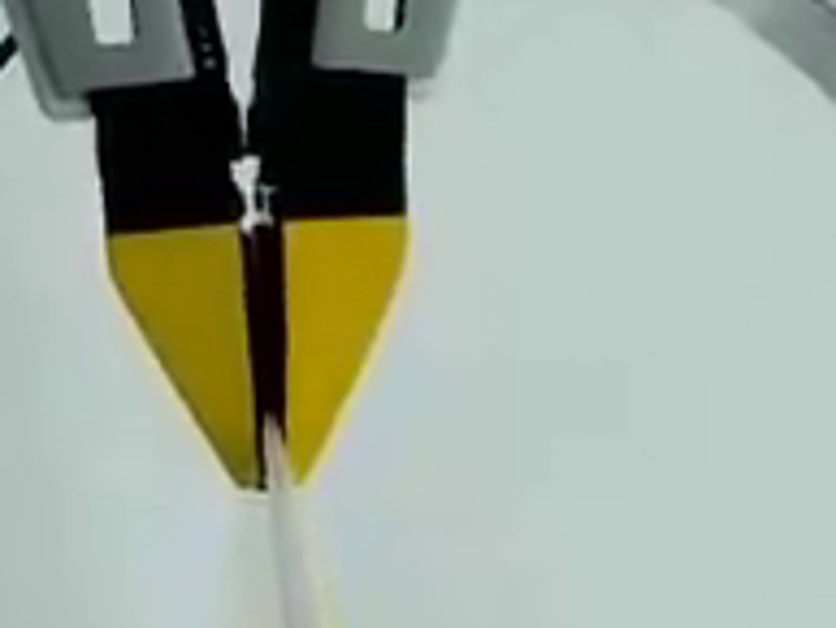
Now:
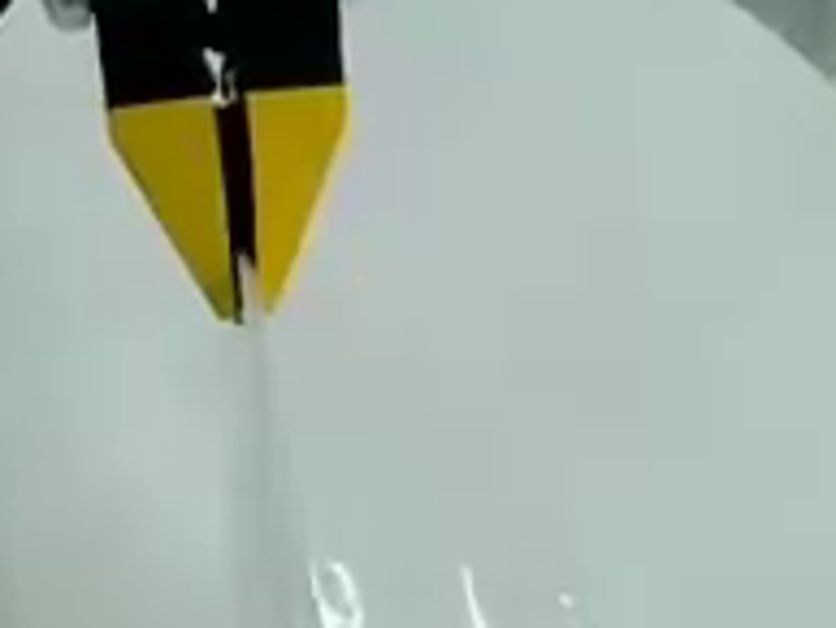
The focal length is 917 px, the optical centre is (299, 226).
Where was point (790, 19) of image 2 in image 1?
[808, 50]
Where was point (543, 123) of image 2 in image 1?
[556, 157]
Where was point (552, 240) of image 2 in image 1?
[560, 281]
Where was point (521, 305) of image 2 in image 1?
[526, 350]
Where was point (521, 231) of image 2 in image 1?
[530, 271]
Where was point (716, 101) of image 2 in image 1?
[732, 136]
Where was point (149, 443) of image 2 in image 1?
[134, 491]
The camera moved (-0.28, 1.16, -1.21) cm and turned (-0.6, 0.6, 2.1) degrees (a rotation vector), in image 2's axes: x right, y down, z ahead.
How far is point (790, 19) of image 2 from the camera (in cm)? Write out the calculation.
In image 1: (808, 50)
Lens distortion: too large to triangulate
Depth ≈ 257.6 cm
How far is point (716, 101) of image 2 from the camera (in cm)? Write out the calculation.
In image 1: (732, 136)
Lens distortion: too large to triangulate
Depth ≈ 80.6 cm
